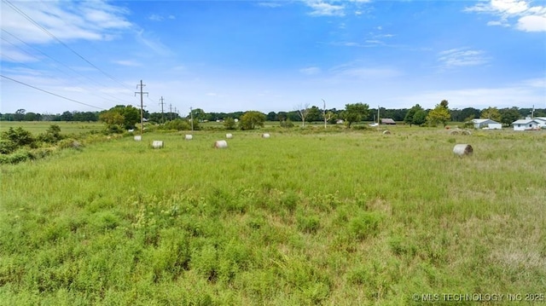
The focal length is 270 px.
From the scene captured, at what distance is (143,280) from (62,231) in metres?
2.25

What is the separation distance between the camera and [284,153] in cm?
1491

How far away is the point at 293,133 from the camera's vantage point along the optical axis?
145ft

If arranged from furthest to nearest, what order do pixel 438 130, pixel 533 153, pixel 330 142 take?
pixel 438 130 → pixel 330 142 → pixel 533 153

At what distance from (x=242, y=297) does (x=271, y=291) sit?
1.20ft

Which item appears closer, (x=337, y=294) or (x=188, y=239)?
(x=337, y=294)

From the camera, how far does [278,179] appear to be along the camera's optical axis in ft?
27.9

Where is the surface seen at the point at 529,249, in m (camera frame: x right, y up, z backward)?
(3.99, -1.50, -4.13)

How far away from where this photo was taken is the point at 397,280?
11.5ft

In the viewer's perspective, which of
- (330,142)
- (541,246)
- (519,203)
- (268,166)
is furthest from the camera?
(330,142)

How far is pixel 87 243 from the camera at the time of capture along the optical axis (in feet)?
14.2

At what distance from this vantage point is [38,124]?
6256 centimetres

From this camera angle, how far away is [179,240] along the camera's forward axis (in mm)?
4266

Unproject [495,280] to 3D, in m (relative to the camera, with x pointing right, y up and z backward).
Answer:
(2.90, -1.66, -3.46)

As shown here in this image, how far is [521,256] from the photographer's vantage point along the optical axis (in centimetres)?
391

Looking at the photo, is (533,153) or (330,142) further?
(330,142)

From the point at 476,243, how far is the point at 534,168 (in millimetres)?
8789

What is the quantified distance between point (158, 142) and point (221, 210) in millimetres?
15571

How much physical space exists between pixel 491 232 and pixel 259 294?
437 cm

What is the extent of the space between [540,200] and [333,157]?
26.2 ft

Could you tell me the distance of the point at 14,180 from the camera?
7.75 m

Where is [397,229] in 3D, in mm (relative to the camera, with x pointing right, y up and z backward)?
(2291, -1417, -4898)

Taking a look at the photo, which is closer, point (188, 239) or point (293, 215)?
point (188, 239)
